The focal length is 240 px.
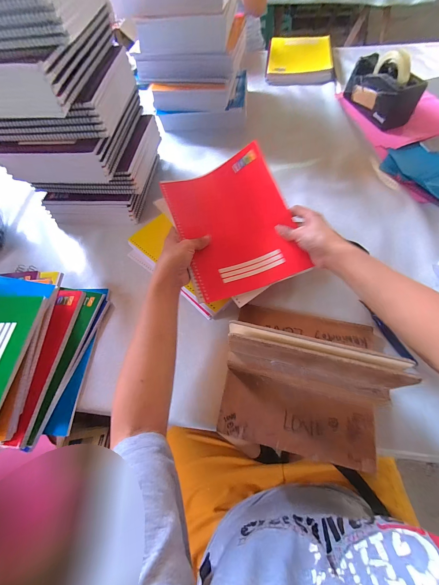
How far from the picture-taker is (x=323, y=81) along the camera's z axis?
0.734m

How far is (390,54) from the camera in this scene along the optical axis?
571 mm

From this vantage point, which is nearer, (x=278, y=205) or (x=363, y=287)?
(x=363, y=287)

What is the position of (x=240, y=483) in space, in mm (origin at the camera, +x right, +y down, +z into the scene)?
(40, 358, 449)

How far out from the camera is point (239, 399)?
0.349 metres

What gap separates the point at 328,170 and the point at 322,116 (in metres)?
0.237

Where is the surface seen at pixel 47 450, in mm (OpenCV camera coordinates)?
(-585, 539, 812)

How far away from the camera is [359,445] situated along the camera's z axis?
313 mm

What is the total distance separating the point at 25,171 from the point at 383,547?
2.424 ft

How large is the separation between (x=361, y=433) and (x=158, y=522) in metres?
0.270

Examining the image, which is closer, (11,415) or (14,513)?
(11,415)

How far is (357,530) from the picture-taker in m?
0.242

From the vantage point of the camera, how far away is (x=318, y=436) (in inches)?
12.66

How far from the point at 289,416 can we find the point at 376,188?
0.518 m

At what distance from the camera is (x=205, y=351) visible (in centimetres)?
41.2

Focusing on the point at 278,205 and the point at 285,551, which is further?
the point at 278,205

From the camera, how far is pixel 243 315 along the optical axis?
409 mm

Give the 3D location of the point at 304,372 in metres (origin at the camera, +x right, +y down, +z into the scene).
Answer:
(0.113, 0.106, 0.319)

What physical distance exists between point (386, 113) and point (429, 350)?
63.8cm

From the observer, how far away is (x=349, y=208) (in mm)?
522

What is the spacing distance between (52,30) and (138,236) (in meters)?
0.292

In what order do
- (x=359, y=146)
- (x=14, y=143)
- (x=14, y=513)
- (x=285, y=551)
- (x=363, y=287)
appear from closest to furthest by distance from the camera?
(x=285, y=551)
(x=363, y=287)
(x=14, y=143)
(x=359, y=146)
(x=14, y=513)

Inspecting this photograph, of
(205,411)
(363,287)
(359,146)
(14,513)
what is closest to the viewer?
(363,287)
